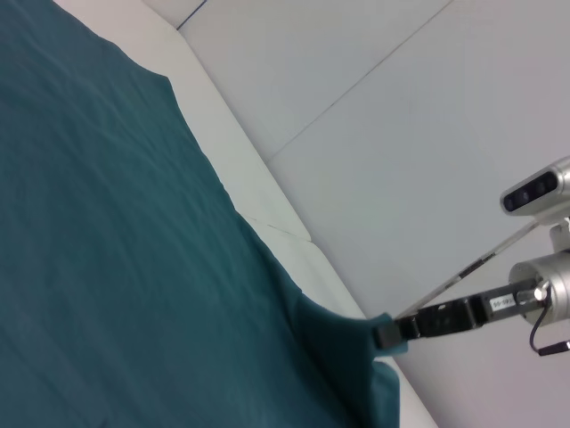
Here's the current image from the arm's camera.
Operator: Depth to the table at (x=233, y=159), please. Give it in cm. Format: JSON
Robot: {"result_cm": 86.1}
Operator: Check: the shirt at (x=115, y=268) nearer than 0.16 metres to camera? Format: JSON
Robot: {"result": false}
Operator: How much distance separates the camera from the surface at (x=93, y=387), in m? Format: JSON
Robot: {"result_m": 0.305}
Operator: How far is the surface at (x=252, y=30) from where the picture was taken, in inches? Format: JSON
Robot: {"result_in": 42.1}
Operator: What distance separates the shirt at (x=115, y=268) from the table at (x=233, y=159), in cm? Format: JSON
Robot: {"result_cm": 48.5}
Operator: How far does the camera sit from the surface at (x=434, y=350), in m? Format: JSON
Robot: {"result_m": 0.837}
